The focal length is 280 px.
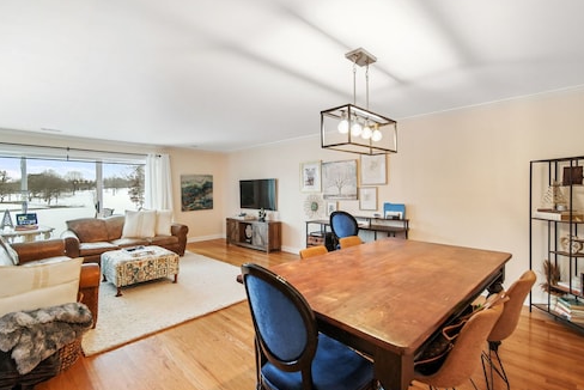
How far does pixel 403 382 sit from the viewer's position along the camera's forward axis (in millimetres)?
1034

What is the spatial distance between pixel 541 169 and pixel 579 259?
3.20 feet

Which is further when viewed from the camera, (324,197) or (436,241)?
(324,197)

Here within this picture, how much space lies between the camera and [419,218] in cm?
421

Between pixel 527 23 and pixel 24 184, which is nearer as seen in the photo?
pixel 527 23

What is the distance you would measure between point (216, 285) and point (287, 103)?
252cm

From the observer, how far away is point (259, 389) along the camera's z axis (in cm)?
156

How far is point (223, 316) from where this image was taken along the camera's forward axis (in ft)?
9.31

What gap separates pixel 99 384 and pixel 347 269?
1843mm

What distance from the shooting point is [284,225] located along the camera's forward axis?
6.02 m

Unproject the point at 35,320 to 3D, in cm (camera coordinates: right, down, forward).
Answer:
(-171, 83, 167)

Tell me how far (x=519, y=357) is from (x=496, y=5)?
2477 mm

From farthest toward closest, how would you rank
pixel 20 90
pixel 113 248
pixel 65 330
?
pixel 113 248, pixel 20 90, pixel 65 330

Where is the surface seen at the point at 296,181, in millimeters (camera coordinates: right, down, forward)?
(36, -270, 5791)

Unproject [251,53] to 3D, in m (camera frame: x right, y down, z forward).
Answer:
(-0.32, -1.05, 2.12)

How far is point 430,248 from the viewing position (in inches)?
104

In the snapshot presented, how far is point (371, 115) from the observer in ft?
7.95

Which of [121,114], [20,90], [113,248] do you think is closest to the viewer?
[20,90]

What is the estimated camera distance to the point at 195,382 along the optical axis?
1.84m

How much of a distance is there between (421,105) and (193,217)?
210 inches

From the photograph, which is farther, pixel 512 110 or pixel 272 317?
pixel 512 110

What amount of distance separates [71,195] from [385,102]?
5.66 m

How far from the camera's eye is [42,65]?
211cm
